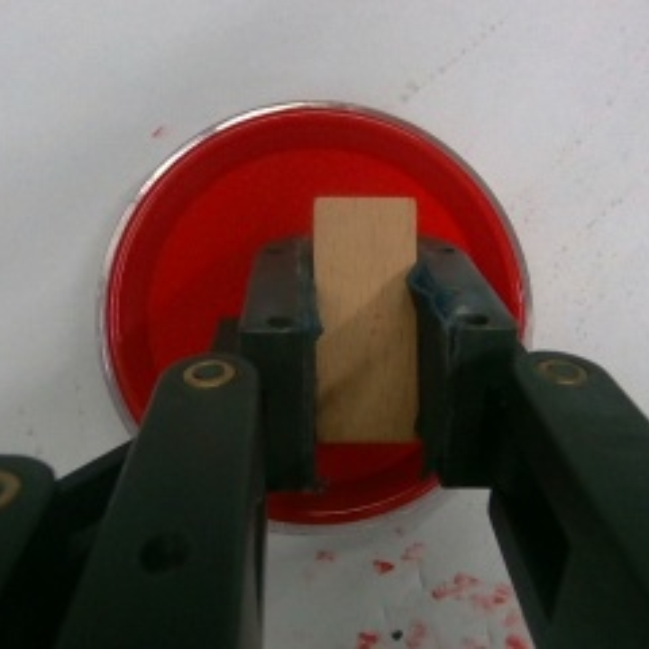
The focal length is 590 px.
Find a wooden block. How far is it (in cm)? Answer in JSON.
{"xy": [361, 225], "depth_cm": 9.5}
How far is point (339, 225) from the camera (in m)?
0.095
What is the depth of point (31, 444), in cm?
11.8
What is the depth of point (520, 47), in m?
0.126
